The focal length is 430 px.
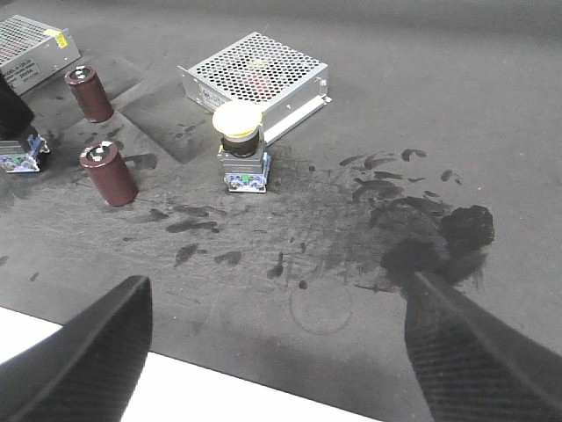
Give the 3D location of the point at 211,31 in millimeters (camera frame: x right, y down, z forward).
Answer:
(-92, -218, 577)

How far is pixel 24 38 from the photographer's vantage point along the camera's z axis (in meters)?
0.518

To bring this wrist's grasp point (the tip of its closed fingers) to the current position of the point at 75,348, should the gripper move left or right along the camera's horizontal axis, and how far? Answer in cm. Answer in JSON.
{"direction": "left", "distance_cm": 3.8}

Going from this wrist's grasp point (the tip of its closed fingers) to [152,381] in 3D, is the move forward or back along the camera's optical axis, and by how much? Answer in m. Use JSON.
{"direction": "forward", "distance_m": 0.139}

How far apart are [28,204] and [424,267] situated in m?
0.343

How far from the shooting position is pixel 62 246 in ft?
1.179

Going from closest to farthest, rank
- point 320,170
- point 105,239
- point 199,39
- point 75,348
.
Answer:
point 75,348 → point 105,239 → point 320,170 → point 199,39

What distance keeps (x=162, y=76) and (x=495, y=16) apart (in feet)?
1.362

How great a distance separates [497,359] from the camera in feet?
0.253

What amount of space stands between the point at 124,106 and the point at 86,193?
128mm

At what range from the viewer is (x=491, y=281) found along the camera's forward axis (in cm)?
30.9

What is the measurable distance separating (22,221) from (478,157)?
1.321ft

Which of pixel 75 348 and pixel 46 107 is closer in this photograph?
pixel 75 348

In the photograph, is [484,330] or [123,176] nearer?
[484,330]

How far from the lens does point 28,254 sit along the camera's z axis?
0.356 m

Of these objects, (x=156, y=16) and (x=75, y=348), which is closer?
(x=75, y=348)

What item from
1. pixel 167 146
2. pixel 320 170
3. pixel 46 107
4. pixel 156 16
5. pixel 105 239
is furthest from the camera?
pixel 156 16

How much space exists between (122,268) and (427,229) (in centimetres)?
24.0

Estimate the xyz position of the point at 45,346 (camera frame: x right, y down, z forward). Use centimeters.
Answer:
(-4.4, 2.8, 8.2)

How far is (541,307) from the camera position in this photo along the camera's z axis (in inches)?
11.58

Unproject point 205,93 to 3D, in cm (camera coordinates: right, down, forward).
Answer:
(-7.7, -10.5, 44.4)

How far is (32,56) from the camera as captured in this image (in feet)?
1.657

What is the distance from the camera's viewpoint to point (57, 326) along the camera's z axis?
290 millimetres

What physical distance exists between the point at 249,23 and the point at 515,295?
458mm

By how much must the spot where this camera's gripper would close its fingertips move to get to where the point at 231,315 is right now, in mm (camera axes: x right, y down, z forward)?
(-35, 54, 187)

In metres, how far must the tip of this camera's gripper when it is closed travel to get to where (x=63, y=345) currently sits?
0.056

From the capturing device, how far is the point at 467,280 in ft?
1.021
